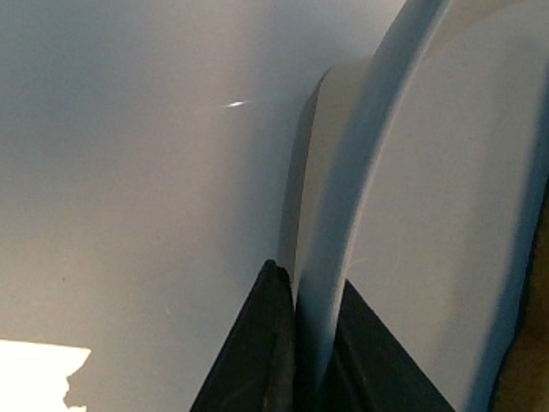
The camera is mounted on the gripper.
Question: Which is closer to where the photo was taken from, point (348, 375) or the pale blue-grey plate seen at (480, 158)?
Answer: point (348, 375)

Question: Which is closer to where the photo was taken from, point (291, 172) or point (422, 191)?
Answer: point (422, 191)

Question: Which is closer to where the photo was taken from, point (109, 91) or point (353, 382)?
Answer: point (353, 382)

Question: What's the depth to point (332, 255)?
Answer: about 9 centimetres

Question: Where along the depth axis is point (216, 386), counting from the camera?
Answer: about 7 centimetres

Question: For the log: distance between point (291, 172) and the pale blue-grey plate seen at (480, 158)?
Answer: about 36 centimetres

